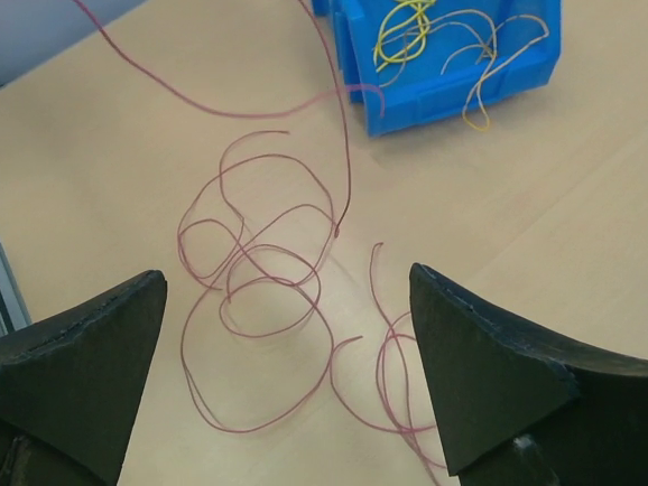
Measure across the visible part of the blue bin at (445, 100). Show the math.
True size ≈ 16.6 cm
Edges: (335, 42), (561, 42)
Size in the image = 561 − 335 = 226 px
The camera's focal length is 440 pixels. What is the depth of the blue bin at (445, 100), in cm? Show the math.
Distance = focal length × true size / size in the image = 440 × 16.6 / 226 = 32.3 cm
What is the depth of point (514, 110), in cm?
37.7
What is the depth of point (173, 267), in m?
0.36
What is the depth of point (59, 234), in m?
0.40
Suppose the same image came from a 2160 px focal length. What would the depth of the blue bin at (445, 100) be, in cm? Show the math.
Distance = focal length × true size / size in the image = 2160 × 16.6 / 226 = 158.7 cm
